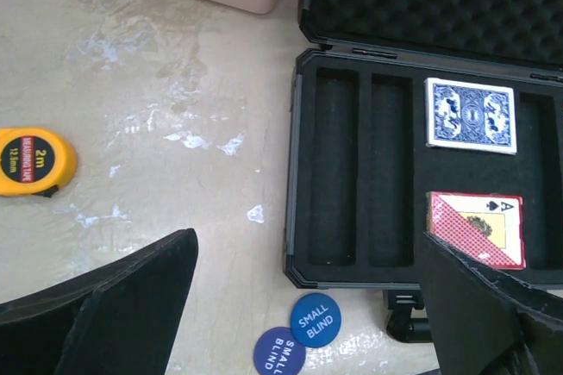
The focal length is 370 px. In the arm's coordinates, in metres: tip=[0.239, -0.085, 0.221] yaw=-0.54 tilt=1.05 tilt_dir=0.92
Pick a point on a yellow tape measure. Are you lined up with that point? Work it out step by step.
Yellow tape measure: pixel (29, 160)
Spot straight below the gripper: (273, 246)
Offset right in the image ≈ -0.203 m
Offset up in the image ≈ 0.067 m
Image right, in the arm's axes = (cos(yaw), sin(yaw)) = (cos(-0.54), sin(-0.54)) = (0.858, -0.514)
Image up, in the arm's axes = (-sin(yaw), cos(yaw)) = (0.514, 0.858)
Move = offset right * image right + offset up * image up = -0.203 * (0.858, -0.514) + 0.067 * (0.514, 0.858) = (-0.140, 0.162) m
Goal = tip + move = (0.239, -0.085) + (-0.140, 0.162) = (0.099, 0.077) m
Distance to move = sqrt((-0.140)^2 + 0.162^2) = 0.214 m
Lined up (within 0.02 m)? 0.214 >= 0.02, so no
